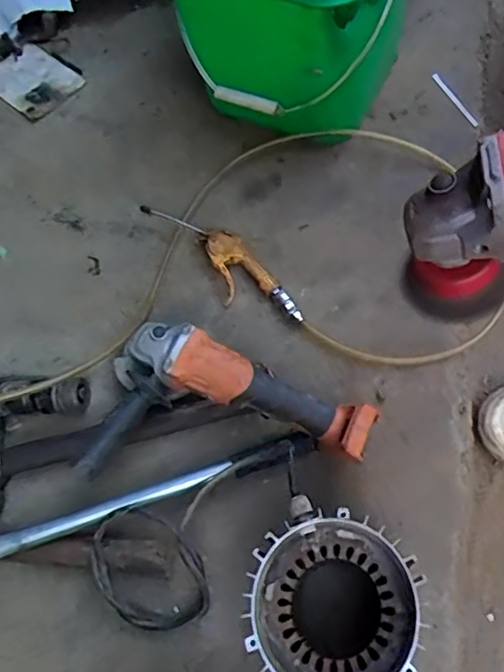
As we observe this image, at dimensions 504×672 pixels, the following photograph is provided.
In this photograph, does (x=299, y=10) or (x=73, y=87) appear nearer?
(x=299, y=10)

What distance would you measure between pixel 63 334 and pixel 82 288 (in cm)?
6.3

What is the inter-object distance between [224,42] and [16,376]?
0.450 meters

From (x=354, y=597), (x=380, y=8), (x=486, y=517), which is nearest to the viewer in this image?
(x=354, y=597)

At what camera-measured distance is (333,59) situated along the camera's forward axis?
64.7 cm

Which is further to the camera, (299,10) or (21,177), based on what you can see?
(21,177)

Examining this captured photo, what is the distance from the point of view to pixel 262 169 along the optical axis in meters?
0.767

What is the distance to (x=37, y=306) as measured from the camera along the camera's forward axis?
2.343 feet

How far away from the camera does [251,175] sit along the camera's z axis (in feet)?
2.510

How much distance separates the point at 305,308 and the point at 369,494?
9.09 inches

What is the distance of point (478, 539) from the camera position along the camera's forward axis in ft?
2.251

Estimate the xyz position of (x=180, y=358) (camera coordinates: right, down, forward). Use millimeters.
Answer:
(-73, 22, 600)

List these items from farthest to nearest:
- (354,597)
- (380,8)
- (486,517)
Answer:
(486,517) > (380,8) > (354,597)

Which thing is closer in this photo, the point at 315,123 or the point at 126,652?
the point at 126,652

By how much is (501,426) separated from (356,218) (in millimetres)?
320

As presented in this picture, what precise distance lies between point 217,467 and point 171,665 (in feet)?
0.608

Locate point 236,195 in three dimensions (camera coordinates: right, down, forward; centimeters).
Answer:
(-2.0, -18.9, 76.7)

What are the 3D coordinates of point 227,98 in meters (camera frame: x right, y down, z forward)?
(-0.031, -0.301, 0.715)

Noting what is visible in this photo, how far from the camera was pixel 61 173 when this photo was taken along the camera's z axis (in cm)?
74.1

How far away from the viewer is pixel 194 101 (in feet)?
2.540

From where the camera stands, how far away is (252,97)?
70.1cm

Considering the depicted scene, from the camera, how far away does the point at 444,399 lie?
0.651m

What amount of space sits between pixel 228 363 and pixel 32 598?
29.9 cm
